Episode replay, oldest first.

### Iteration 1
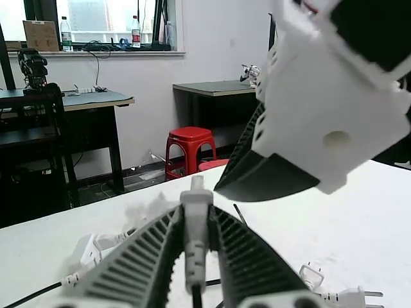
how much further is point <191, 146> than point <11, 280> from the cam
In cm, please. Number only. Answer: 164.4
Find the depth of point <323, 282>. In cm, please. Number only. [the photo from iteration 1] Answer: 29.6

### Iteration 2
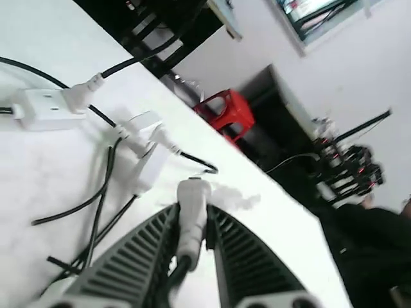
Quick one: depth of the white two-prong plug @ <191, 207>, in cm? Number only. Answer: 12.0

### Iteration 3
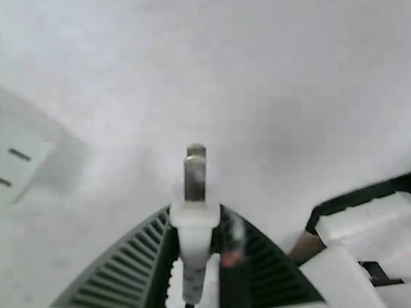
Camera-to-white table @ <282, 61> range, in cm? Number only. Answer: 13.7
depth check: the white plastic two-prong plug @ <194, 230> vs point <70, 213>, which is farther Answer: point <70, 213>
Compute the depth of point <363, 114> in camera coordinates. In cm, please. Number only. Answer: 15.8
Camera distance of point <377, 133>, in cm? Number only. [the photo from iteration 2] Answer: 249.3

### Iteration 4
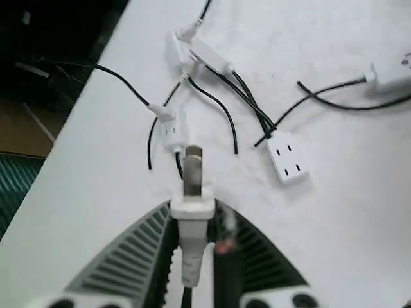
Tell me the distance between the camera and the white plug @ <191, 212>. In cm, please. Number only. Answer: 11.1
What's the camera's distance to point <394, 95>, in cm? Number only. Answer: 27.3
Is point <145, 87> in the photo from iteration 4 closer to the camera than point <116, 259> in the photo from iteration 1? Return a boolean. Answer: false
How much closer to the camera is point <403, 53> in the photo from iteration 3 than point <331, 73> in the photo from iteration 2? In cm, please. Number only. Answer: 205.0
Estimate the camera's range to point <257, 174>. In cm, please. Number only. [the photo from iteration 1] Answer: 13.9
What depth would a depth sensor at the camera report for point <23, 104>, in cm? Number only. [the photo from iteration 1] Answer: 98.7
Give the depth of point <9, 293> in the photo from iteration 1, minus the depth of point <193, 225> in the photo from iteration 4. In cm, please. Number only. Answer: 19.0
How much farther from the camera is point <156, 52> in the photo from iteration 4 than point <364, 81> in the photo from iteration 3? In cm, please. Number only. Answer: 27.8
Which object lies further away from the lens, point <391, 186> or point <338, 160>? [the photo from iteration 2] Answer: point <391, 186>
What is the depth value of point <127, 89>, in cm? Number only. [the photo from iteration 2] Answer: 37.4
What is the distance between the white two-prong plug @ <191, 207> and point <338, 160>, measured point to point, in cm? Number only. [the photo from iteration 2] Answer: 211.0
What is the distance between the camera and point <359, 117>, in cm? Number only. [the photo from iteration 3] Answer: 15.9
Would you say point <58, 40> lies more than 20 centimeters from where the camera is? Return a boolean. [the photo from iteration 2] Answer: true
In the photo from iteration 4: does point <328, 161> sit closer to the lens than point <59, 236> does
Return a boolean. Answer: true
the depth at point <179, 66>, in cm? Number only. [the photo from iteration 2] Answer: 214.5
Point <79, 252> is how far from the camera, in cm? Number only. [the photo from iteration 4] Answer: 45.2
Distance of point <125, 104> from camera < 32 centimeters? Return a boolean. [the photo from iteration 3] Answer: true
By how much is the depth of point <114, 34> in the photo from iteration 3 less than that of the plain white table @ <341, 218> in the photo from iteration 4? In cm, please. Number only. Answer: 15.9
